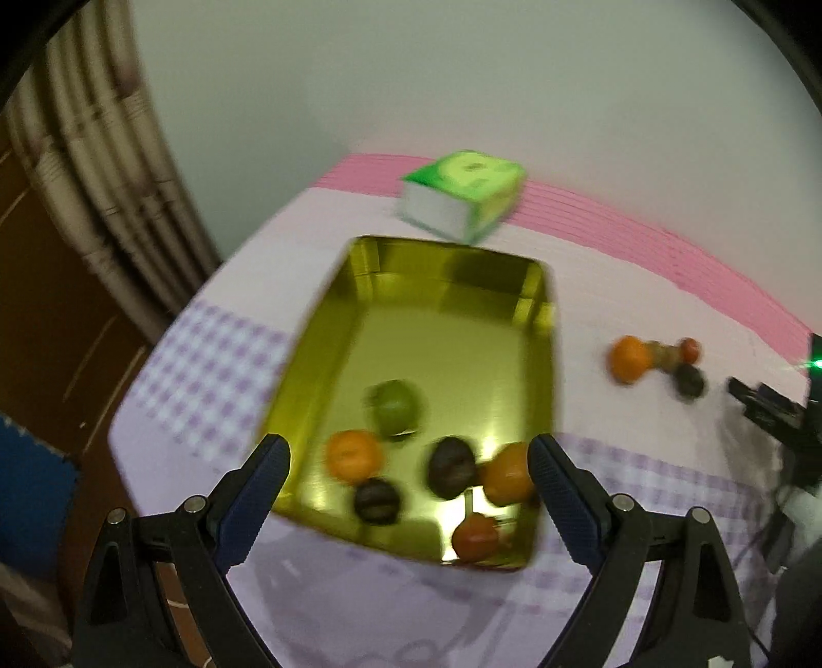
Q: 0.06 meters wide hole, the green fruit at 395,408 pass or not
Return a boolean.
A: true
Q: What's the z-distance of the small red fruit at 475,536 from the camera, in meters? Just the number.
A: 0.158
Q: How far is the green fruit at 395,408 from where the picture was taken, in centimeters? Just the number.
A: 20.2
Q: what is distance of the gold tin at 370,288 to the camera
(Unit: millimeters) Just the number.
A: 302
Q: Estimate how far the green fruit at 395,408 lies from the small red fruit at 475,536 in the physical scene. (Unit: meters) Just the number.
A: 0.096
